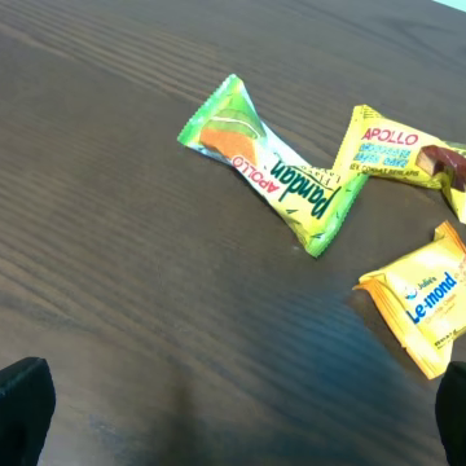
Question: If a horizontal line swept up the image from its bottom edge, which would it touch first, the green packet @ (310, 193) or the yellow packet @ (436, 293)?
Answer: the yellow packet

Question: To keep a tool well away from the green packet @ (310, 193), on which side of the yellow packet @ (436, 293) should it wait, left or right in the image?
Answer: right

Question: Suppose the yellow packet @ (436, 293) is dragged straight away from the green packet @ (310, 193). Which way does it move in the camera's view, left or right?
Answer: right

